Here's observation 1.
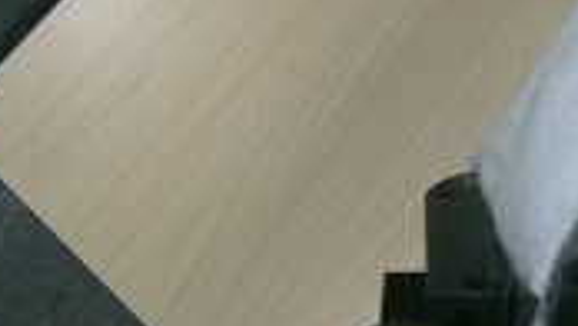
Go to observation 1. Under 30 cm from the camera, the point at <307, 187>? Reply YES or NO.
NO
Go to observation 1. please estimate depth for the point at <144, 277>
roughly 49.1 cm
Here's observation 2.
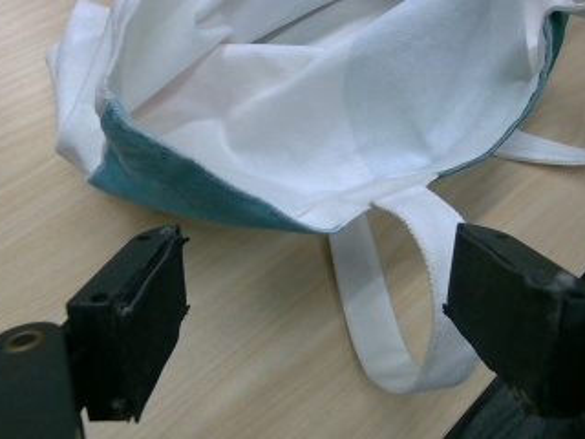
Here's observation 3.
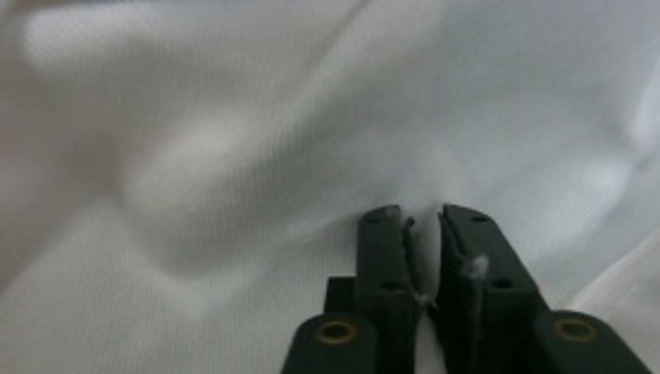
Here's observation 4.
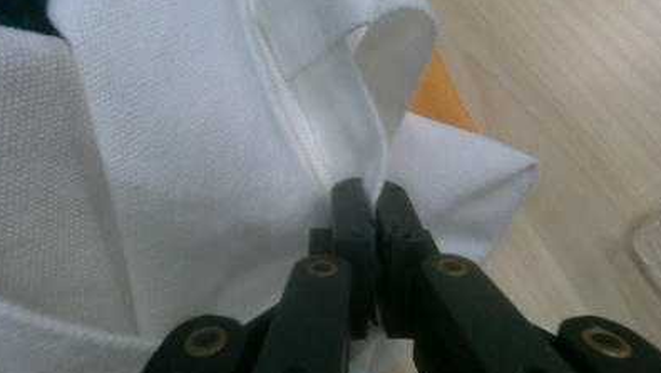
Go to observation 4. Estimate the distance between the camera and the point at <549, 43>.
roughly 14.4 cm
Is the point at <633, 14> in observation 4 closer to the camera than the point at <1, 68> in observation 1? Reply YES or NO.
YES
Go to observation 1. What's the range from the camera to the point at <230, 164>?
roughly 49.9 cm
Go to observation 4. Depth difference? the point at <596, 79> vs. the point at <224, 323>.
roughly 8.0 cm
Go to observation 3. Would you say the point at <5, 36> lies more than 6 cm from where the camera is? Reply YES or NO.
YES
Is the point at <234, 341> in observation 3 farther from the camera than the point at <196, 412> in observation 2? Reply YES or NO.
NO
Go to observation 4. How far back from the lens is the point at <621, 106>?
roughly 13.8 cm
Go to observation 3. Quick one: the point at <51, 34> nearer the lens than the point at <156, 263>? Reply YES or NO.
YES
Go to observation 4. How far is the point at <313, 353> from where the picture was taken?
roughly 5.1 cm
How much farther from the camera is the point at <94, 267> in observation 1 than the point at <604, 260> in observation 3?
40.9 cm
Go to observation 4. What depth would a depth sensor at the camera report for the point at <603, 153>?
roughly 13.3 cm
